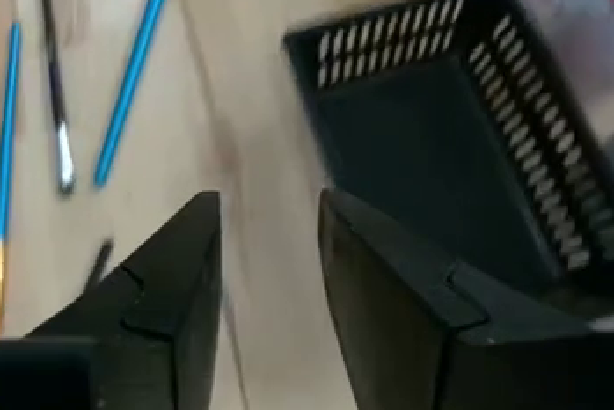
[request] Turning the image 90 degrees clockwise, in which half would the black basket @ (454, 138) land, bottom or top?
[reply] Bottom.
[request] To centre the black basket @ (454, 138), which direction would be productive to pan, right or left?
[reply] Right.
